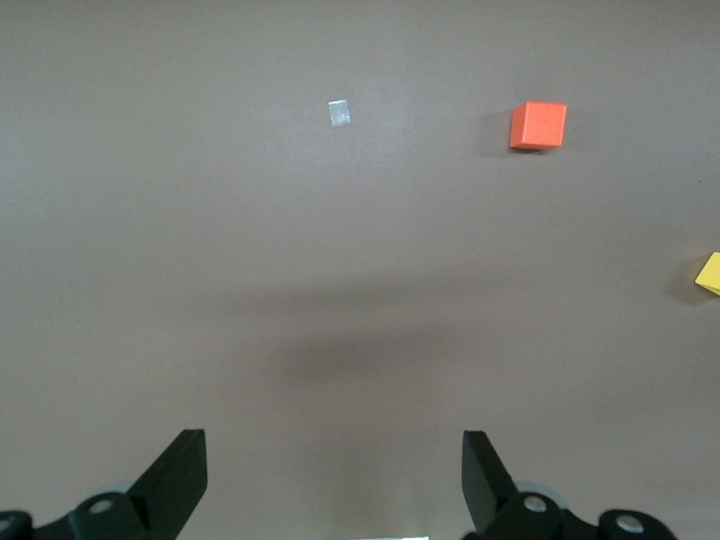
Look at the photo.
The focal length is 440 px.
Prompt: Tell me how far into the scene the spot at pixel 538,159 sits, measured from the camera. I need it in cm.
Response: That's 57.3 centimetres.

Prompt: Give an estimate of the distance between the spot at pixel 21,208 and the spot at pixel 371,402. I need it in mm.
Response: Somewhere around 547 millimetres.

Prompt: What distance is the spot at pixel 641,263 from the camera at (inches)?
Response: The camera is 23.8 inches from the spot at pixel 641,263.

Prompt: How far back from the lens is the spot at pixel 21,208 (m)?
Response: I'd estimate 0.577 metres.

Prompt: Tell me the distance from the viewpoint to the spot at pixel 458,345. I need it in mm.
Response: Around 625 millimetres.

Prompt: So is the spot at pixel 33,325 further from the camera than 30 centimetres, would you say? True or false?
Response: true

